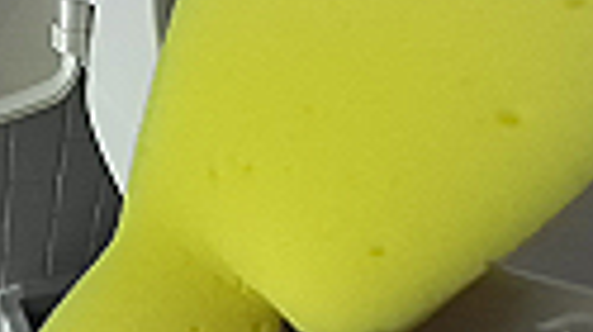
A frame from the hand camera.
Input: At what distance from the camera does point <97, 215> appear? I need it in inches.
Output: 31.3
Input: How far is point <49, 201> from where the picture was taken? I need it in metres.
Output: 0.700
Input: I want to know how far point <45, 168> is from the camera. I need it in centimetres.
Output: 65.9
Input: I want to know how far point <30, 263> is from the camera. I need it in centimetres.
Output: 74.9
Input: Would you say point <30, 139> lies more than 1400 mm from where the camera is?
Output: no
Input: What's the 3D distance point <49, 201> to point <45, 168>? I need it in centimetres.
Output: 7.4
